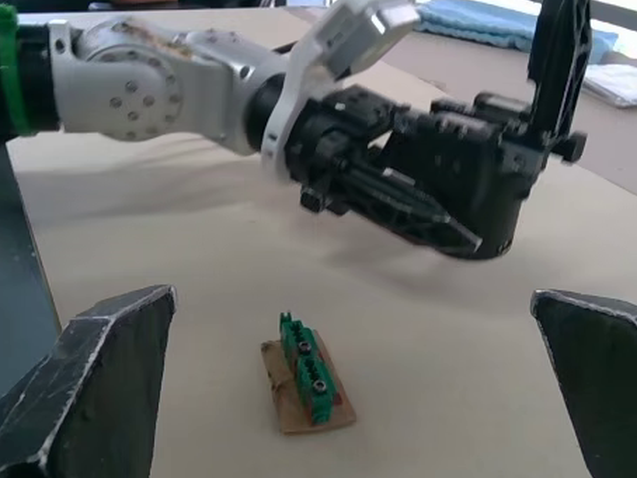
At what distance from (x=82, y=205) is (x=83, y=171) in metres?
0.044

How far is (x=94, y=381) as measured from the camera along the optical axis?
0.067 meters

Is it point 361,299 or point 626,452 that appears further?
point 361,299

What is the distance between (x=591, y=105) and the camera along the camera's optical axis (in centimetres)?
57.1

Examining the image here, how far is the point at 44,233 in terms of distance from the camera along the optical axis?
0.985ft

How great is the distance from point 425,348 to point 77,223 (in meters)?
0.203

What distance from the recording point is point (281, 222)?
0.329m

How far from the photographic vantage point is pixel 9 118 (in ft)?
0.932

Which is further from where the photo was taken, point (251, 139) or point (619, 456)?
point (251, 139)

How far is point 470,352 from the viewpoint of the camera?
0.248m

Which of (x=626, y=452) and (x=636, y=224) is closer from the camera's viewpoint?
(x=626, y=452)

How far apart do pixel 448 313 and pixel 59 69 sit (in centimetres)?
23.0

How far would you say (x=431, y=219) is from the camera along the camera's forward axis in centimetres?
24.9

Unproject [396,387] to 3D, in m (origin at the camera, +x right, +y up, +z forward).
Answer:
(0.033, -0.062, 0.228)

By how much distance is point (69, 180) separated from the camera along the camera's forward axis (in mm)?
350

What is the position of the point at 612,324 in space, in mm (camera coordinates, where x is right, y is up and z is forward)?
(43, -13, 79)

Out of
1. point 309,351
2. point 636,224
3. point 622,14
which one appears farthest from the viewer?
point 622,14

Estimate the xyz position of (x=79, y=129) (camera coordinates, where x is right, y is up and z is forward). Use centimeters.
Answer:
(-13.1, 6.0, 30.3)

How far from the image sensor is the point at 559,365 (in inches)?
3.73

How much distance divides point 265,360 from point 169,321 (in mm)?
136

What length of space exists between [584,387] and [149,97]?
0.265 meters

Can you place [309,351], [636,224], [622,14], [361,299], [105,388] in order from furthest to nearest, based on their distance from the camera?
[622,14]
[636,224]
[361,299]
[309,351]
[105,388]

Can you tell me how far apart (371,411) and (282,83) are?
0.174 meters
